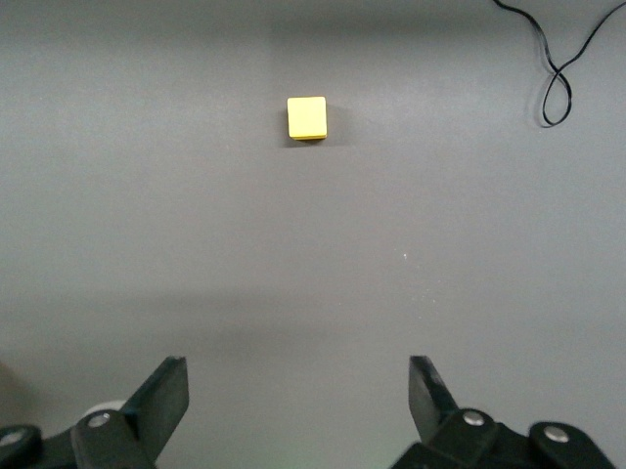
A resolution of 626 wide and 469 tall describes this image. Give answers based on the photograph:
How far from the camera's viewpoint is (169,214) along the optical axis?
22.55 inches

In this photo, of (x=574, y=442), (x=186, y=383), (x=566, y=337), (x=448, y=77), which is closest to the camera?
(x=574, y=442)

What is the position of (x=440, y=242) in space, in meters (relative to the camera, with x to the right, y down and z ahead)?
(0.188, 0.010, 0.567)

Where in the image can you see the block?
(307, 117)

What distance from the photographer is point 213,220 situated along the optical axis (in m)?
0.572

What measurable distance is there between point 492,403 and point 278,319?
1.211 feet

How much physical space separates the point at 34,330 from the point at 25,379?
0.290 feet

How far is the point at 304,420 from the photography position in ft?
2.025

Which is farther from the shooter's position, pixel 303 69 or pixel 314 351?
pixel 314 351

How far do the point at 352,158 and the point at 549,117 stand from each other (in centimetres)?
28.6

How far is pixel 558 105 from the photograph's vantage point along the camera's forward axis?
53.3 cm

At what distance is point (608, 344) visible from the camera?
0.582 m

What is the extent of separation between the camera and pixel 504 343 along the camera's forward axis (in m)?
0.587

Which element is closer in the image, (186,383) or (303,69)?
(186,383)

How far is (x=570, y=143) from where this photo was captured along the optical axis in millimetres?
540

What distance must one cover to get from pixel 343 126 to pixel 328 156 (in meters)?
0.049

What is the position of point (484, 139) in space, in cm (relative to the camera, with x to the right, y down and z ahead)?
(24.4, -14.0, 54.3)

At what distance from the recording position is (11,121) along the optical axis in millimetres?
560
